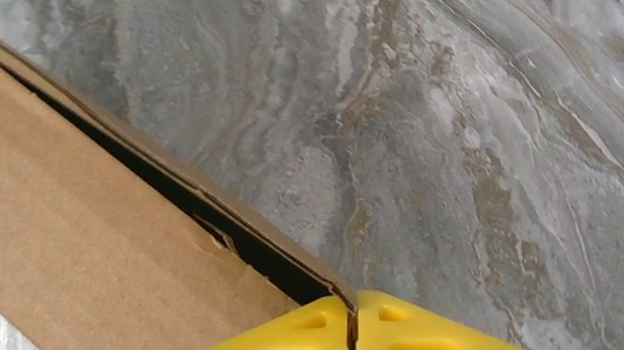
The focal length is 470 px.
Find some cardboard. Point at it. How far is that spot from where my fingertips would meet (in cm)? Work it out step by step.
Where the fingertips would meet: at (352, 316), depth: about 9.3 cm
Cardboard: at (110, 251), depth: about 11.7 cm
Forward = object depth - fingertip depth = 11.7 - 9.3 = 2.4 cm
Right of the fingertips: about -6.0 cm
Down from the fingertips: about -0.7 cm
Straight-line distance = sqrt(forward^2 + right^2 + down^2) = sqrt(2.4^2 + (-6.0)^2 + (-0.7)^2) = 6.5 cm
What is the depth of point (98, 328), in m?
0.113
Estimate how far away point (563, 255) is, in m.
0.309
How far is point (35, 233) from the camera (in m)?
0.120
